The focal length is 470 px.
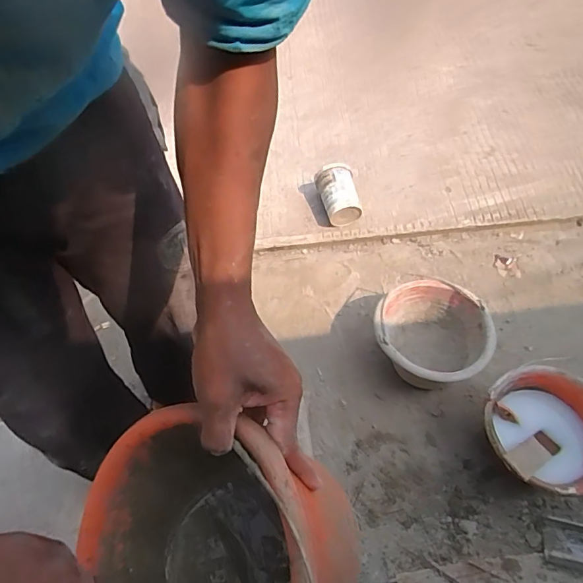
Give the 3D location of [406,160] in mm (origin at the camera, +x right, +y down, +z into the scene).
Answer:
(362, -411, 1472)

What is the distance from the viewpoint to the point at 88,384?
2.122 feet

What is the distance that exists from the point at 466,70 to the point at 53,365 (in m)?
1.72

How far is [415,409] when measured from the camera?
108.9 cm

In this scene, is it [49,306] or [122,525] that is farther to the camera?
[49,306]

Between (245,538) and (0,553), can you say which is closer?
(0,553)

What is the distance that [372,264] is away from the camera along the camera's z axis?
1314 millimetres

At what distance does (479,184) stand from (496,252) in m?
0.23

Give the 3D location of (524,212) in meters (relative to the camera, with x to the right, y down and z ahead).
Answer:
(0.704, -0.240, 1.415)

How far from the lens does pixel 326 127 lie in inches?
65.78

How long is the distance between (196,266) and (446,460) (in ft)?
2.92

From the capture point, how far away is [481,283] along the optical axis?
4.327 feet

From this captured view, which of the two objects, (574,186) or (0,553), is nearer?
(0,553)

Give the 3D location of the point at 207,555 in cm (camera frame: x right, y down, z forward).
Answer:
(-8.2, 25.7, 45.6)

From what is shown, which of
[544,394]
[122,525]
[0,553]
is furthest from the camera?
[544,394]

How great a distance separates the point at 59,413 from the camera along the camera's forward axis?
0.60 metres

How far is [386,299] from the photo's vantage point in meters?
1.08

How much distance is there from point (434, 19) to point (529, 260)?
1178mm

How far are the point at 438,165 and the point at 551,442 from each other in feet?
2.94

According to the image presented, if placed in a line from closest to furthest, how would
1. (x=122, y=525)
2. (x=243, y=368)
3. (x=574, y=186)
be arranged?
1. (x=243, y=368)
2. (x=122, y=525)
3. (x=574, y=186)

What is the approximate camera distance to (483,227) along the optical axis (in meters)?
1.40

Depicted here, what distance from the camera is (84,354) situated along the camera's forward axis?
63.9 cm

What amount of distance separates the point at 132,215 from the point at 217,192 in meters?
0.25
